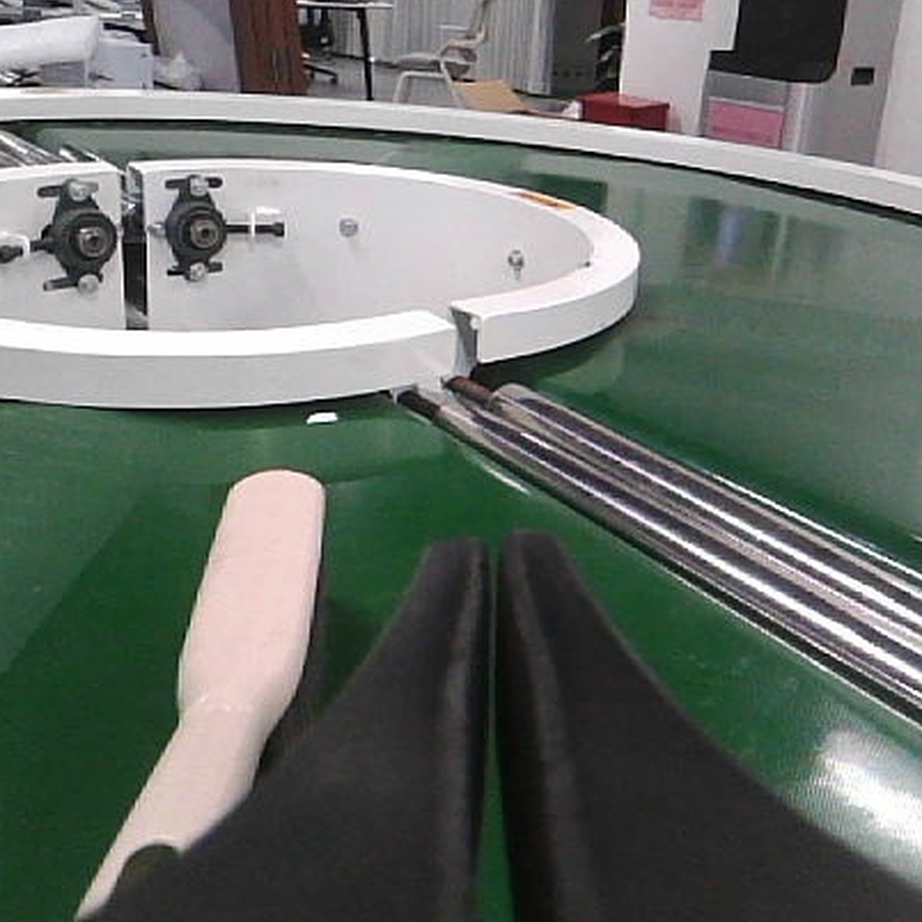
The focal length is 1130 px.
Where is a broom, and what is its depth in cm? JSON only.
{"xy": [253, 613], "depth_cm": 34.9}
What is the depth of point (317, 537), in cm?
40.6
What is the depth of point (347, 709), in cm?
8.3
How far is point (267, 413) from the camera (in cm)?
63.5
